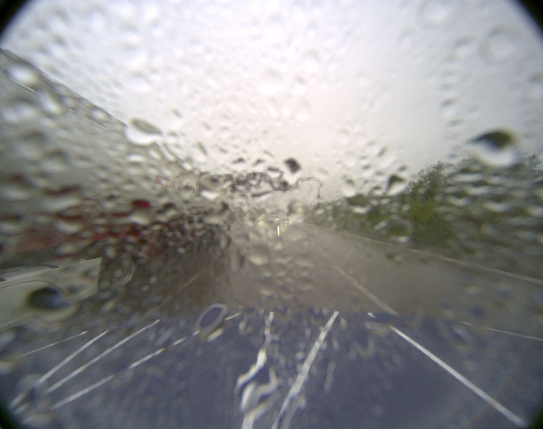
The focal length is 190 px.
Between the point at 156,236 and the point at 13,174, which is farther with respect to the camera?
the point at 156,236

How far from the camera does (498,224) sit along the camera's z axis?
645 centimetres

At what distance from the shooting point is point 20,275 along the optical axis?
283 cm

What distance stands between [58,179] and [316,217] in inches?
1203

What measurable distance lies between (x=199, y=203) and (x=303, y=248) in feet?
17.4

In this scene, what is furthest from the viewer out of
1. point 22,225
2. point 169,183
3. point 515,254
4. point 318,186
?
point 318,186

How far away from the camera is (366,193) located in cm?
6956

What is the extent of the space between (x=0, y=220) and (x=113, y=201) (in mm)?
1392

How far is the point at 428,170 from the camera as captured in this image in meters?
34.4

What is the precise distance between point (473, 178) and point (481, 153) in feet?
24.8

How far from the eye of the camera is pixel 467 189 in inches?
1240

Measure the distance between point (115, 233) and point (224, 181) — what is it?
33.1 meters

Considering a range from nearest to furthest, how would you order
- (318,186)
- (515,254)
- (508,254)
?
(508,254), (515,254), (318,186)

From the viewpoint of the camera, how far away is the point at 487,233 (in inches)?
253

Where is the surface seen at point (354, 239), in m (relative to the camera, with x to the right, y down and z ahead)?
(5.55, 1.52, 12.93)

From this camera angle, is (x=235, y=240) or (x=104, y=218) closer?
(x=104, y=218)

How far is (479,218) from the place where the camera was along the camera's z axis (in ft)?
22.7

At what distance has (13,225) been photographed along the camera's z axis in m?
2.63

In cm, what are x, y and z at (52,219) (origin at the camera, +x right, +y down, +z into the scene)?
(-338, 5, 292)

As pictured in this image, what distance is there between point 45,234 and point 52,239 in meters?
0.13

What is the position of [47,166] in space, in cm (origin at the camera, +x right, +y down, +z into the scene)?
(-318, -70, 270)

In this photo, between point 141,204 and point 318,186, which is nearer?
point 141,204

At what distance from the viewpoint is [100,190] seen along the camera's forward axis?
3483 millimetres
